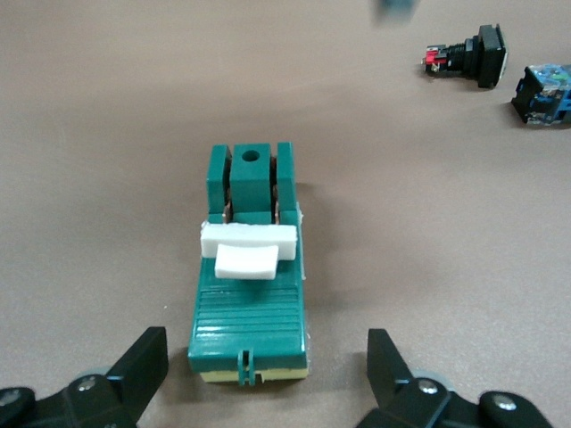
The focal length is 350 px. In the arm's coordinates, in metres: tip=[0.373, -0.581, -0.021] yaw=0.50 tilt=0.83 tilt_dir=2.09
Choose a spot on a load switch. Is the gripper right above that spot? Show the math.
Load switch: at (252, 268)
Where the gripper would land: (266, 348)
Error right in the image: about -0.002 m
Error up in the image: about 0.011 m
Image right, in the arm's axes = (cos(yaw), sin(yaw)) = (cos(0.50), sin(0.50)) = (0.878, 0.479)
Image up, in the arm's axes = (-sin(yaw), cos(yaw)) = (-0.479, 0.878)
Move = error right * image right + error up * image up = -0.002 * (0.878, 0.479) + 0.011 * (-0.479, 0.878) = (-0.007, 0.009) m
Target = tip + move = (0.373, -0.581) + (-0.007, 0.009) = (0.366, -0.572) m
Distance to move = sqrt((-0.007)^2 + 0.009^2) = 0.011 m
Lined up (within 0.02 m)? 0.011 < 0.02, so yes
